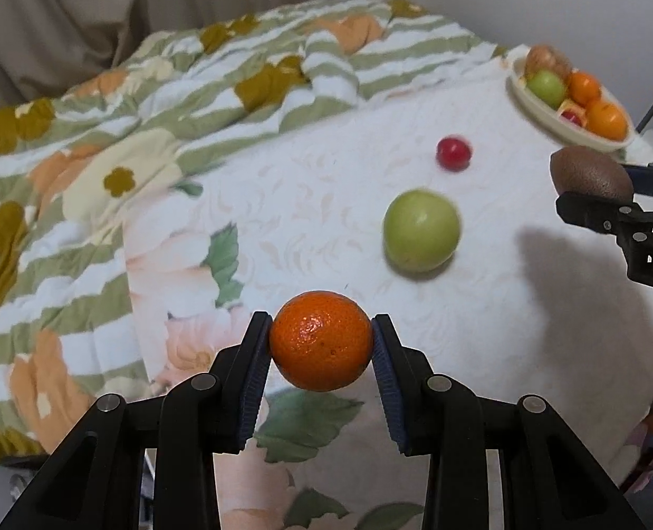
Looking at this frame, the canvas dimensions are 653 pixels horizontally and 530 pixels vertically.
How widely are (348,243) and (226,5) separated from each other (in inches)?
51.63

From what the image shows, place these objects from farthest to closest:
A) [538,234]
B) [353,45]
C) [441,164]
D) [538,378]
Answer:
[353,45] > [441,164] > [538,234] > [538,378]

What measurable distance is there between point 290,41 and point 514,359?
0.904 metres

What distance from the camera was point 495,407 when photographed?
7.1cm

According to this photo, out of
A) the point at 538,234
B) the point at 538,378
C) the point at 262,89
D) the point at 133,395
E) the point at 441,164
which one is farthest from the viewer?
the point at 262,89

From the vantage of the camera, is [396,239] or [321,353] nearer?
[321,353]

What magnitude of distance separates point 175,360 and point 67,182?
0.588 meters

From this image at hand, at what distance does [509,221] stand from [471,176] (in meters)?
0.055

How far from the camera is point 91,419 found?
0.182ft

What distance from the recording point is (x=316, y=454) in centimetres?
17.5

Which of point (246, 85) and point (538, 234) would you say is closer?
point (538, 234)

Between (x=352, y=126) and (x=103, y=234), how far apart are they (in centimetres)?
49.8

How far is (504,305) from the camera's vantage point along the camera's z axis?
0.689 feet

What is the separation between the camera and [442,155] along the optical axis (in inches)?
10.32

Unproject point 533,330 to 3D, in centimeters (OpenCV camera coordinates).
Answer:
(15.0, 5.0, 19.8)

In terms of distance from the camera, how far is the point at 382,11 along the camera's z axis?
0.821 m

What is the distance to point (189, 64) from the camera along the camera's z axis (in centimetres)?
76.4

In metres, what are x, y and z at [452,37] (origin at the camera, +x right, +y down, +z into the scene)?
(0.381, -0.665, 0.732)

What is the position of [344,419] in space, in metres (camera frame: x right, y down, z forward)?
(0.011, 0.096, 0.185)

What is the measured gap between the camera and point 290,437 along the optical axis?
0.181m

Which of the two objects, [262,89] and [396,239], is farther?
[262,89]

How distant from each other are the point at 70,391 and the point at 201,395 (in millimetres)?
515

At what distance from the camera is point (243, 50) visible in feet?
2.476
